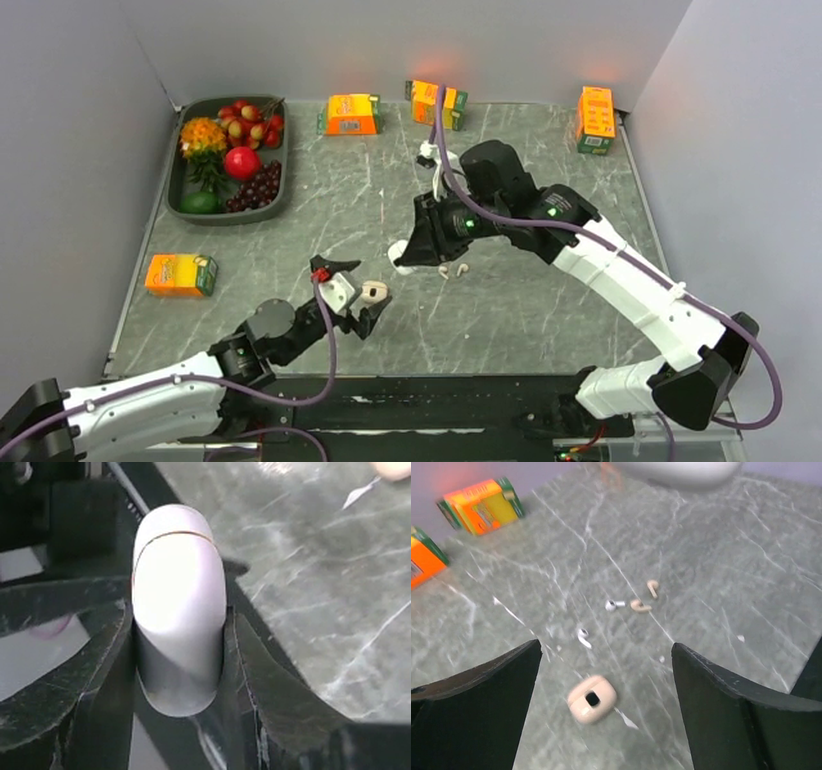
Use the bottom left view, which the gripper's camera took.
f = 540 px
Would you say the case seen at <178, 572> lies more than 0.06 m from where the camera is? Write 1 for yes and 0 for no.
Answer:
1
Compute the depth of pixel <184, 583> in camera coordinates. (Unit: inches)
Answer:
Maybe 4.9 in.
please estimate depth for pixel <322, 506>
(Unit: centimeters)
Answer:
Roughly 39.3 cm from the viewpoint.
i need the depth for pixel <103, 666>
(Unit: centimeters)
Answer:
It's 10.2 cm away.
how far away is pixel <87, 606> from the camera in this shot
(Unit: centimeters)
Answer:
The depth is 23.9 cm.
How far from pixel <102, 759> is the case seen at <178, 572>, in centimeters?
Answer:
My estimate is 4.7 cm.
